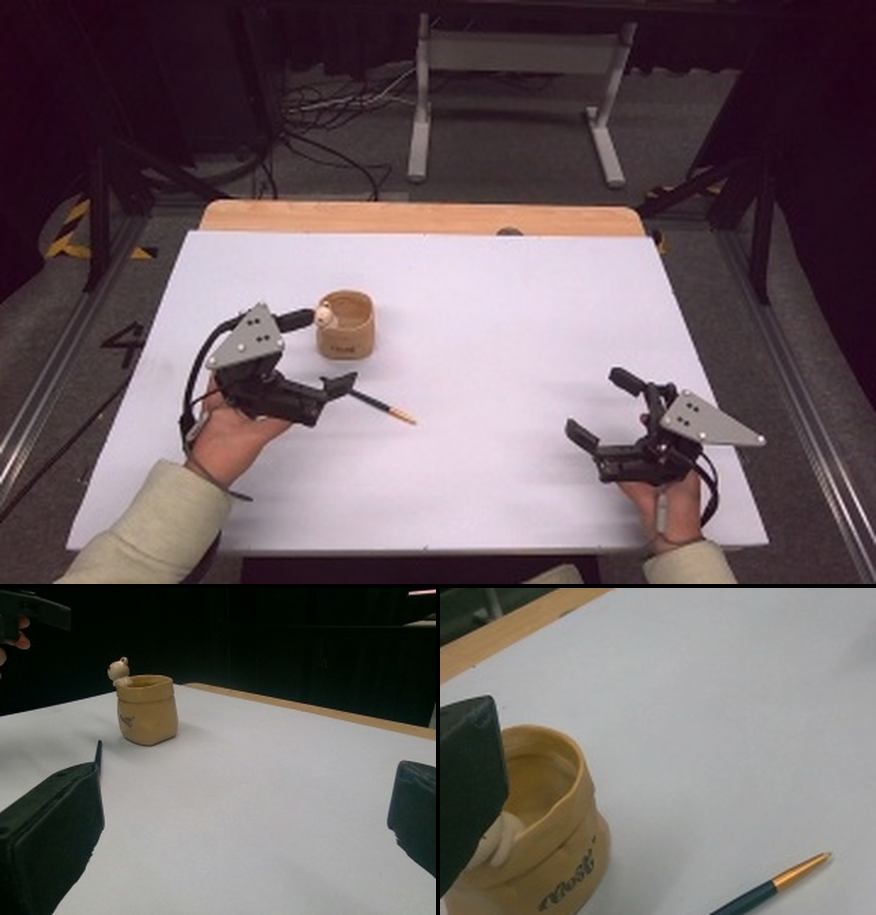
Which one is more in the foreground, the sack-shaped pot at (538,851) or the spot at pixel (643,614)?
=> sack-shaped pot at (538,851)
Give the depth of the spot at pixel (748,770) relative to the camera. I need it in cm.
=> 28.8
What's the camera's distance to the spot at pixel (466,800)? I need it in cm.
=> 7.5
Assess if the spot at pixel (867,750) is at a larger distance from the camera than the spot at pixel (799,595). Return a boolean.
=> false
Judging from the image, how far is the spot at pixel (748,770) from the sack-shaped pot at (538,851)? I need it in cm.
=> 15.8
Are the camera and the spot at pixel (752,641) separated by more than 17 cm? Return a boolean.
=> true
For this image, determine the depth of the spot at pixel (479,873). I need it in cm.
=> 16.8
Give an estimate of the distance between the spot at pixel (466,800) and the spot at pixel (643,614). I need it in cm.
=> 41.9
